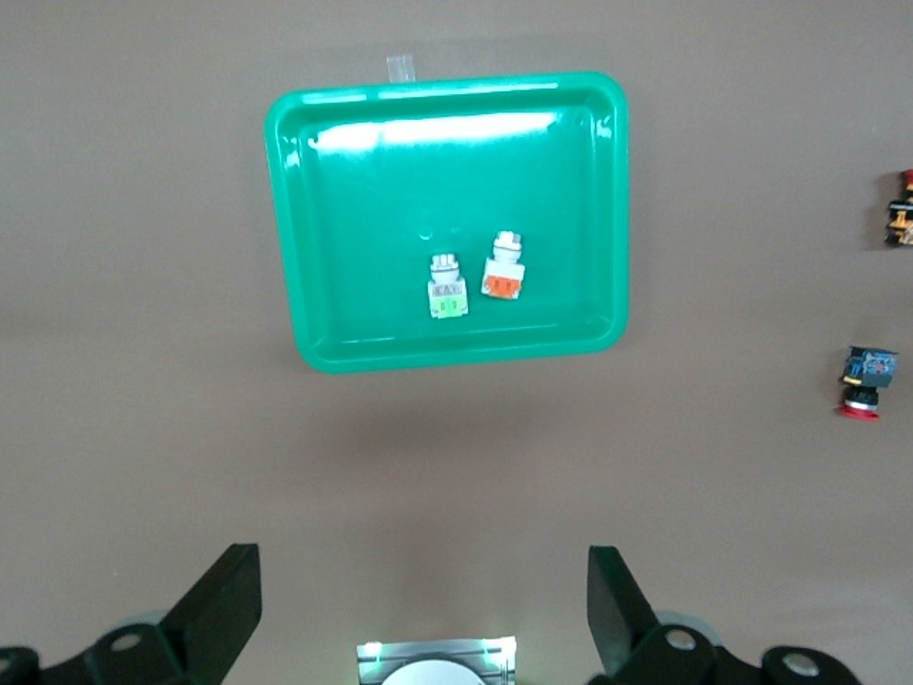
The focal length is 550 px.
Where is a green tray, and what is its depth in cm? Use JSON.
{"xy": [394, 174], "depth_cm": 53.6}
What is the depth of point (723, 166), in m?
0.552
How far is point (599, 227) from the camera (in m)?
0.553
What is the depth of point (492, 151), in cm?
53.6
